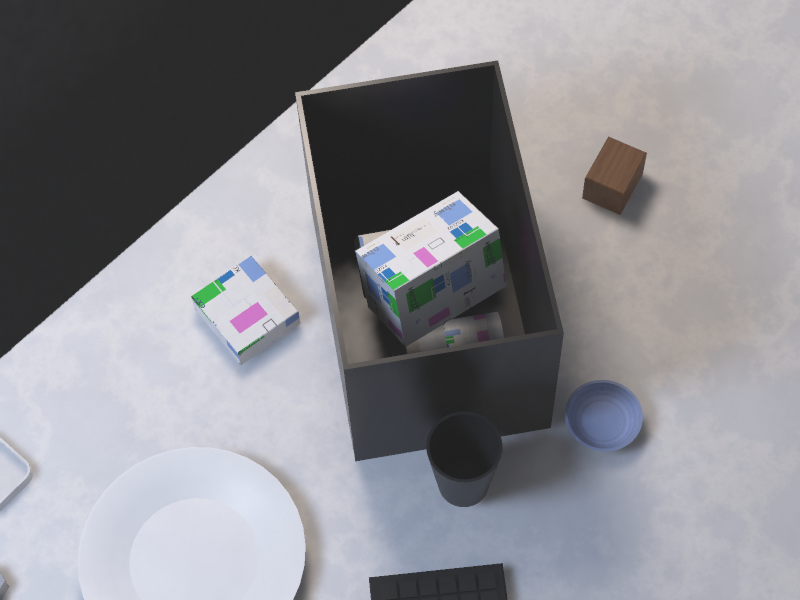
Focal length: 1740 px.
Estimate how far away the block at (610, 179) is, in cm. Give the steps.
Physical span ≈ 7.1 cm
Edges: (598, 205), (628, 145)
Span in the image = √((628 - 598)² + (205 - 145)²) = 67 px
Distance from the camera = focal length × physical span / span in the image = 1740 × 7.1 / 67 = 184.4 cm
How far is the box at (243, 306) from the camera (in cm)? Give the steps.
Physical span ≈ 8.9 cm
Edges: (220, 277), (272, 342)
Span in the image = √((272 - 220)² + (342 - 277)²) = 83 px
Distance from the camera = focal length × physical span / span in the image = 1740 × 8.9 / 83 = 186.6 cm
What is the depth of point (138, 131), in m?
2.10
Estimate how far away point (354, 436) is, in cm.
169.1
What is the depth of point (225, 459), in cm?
173.1
